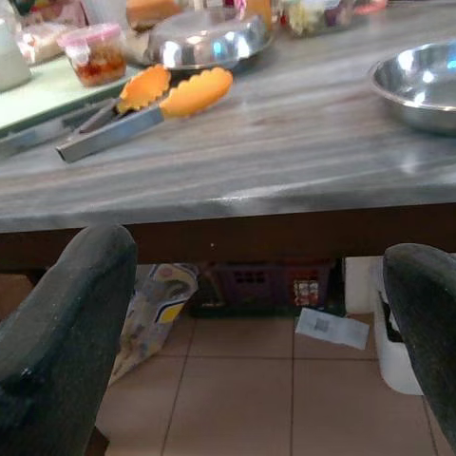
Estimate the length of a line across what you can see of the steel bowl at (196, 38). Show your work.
Actual size ~ 15.7 cm
Edges: (148, 41), (270, 35)
Size in the image = sqrt((270 - 148)**2 + (41 - 35)**2) = 122 px
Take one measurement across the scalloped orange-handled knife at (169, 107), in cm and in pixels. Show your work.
Actual size ~ 19.1 cm
Edges: (64, 160), (232, 76)
Size in the image = sqrt((232 - 64)**2 + (160 - 76)**2) = 188 px
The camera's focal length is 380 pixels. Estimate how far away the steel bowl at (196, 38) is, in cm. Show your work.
Depth = focal length * actual size / size in the image = 380 * 15.7 / 122 = 48.9 cm
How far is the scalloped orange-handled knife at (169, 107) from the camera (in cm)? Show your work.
Depth = focal length * actual size / size in the image = 380 * 19.1 / 188 = 38.6 cm
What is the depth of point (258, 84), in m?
0.435
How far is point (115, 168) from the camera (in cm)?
33.2
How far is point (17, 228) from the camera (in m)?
0.309
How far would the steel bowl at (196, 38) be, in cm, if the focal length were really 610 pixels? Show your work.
Depth = focal length * actual size / size in the image = 610 * 15.7 / 122 = 78.5 cm
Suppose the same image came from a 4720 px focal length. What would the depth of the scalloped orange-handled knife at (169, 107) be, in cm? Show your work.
Depth = focal length * actual size / size in the image = 4720 * 19.1 / 188 = 479.5 cm
